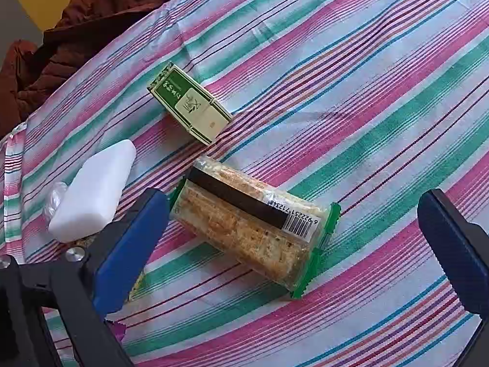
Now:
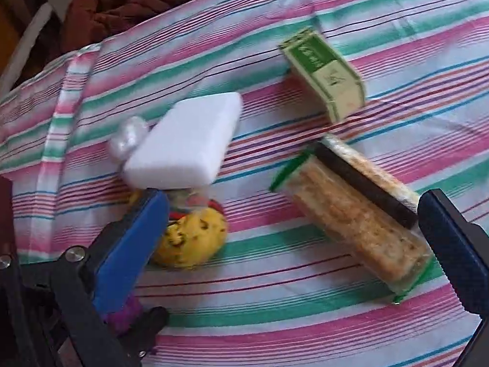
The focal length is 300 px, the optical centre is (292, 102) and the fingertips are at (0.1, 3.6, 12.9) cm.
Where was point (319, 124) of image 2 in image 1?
[196, 148]
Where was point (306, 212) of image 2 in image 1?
[195, 232]
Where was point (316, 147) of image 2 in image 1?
[191, 171]
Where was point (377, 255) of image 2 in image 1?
[259, 257]
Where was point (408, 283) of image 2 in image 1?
[296, 278]
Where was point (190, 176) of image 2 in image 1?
[92, 223]
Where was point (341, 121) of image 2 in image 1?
[214, 141]
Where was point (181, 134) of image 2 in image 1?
[84, 189]
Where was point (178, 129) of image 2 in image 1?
[82, 185]
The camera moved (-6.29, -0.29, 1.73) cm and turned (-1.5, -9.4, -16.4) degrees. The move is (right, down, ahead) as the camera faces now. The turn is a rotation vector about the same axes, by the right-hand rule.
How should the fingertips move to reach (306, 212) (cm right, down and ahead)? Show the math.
In image 1: (195, 232)
Lens distortion: too large to triangulate
Depth by eye: about 16.9 cm
Right of the camera: about 0.8 cm
Down from the camera: about 6.5 cm
From the fingertips = (right, down, depth) - fingertips = (0.8, 6.5, 16.9) - (0.1, 3.6, 12.9) = (0.7, 2.9, 4.0) cm
Between the fingers? no
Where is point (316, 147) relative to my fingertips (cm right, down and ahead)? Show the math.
In image 1: (191, 171)
Lens distortion: too large to triangulate
Depth by eye: about 18.6 cm
Right of the camera = (x - centre x) * depth / focal length = (316 - 292) * 18.6 / 300 = 1.5 cm
Down from the camera = (y - centre y) * depth / focal length = (147 - 102) * 18.6 / 300 = 2.8 cm
From the fingertips = (right, down, depth) - fingertips = (1.5, 2.8, 18.6) - (0.1, 3.6, 12.9) = (1.4, -0.8, 5.7) cm
Between the fingers? no
